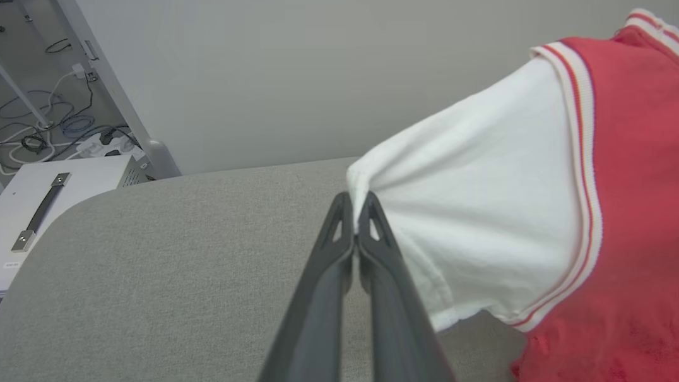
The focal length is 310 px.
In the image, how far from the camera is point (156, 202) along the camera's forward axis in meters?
0.390

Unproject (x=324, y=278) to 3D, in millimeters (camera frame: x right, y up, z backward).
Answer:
(-3, -20, -72)

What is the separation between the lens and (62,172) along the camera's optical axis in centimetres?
69.1

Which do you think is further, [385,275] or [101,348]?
[101,348]

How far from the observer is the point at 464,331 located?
27.6 cm

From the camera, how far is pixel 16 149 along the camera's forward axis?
96.9 centimetres

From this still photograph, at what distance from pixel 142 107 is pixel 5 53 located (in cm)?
165.8

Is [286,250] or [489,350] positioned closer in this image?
[489,350]

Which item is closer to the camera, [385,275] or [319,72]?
[385,275]

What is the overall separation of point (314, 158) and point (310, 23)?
0.971 ft

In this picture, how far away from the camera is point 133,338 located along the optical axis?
0.906ft

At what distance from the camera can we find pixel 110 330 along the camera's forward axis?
0.282 metres

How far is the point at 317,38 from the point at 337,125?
0.184 m

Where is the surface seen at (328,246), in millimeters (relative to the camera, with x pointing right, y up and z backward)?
(-3, -15, -82)

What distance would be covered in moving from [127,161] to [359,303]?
695 millimetres

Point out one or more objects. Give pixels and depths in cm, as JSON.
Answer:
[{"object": "floor", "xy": [41, 69], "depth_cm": 133.8}, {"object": "handle", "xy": [36, 213], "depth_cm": 61.2}]

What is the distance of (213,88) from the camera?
557 millimetres

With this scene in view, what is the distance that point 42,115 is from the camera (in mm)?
1053
